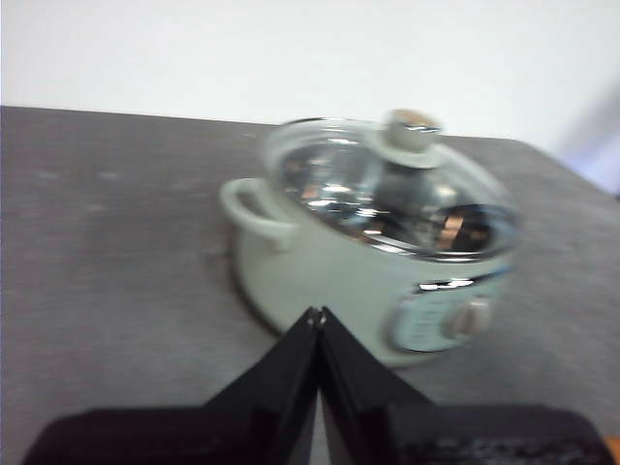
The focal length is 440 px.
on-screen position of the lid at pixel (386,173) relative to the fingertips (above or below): above
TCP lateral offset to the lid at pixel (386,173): right by 6.1 cm
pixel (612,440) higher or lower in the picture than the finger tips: lower
